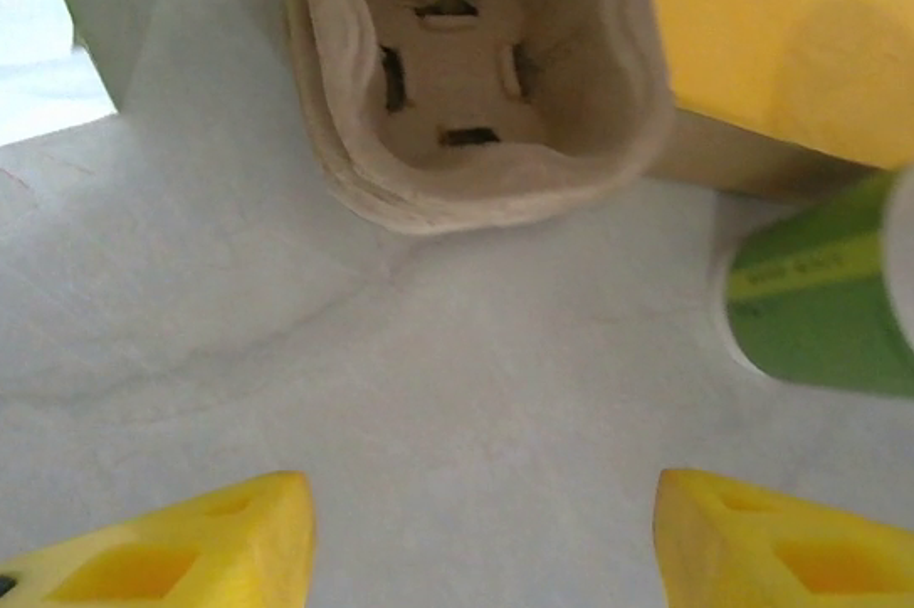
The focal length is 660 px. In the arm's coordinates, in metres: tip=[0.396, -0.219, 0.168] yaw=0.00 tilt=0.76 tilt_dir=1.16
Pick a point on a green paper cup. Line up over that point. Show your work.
Green paper cup: pixel (835, 304)
Spot straight below the gripper: (334, 452)
Offset right in the image ~ 0.140 m
Offset up in the image ~ 0.044 m
Image right, in the arm's axes = (cos(yaw), sin(yaw)) = (cos(0.00), sin(0.00)) = (1.000, 0.000)
Image up, in the arm's axes = (-sin(yaw), cos(yaw)) = (0.000, 1.000)
Move = offset right * image right + offset up * image up = 0.140 * (1.000, 0.000) + 0.044 * (0.000, 1.000) = (0.140, 0.044) m
Goal = tip + move = (0.396, -0.219) + (0.140, 0.044) = (0.536, -0.175) m
Length of the move = sqrt(0.140**2 + 0.044**2) = 0.147 m
Lined up before moving (within 0.02 m)? 0.147 >= 0.02, so no
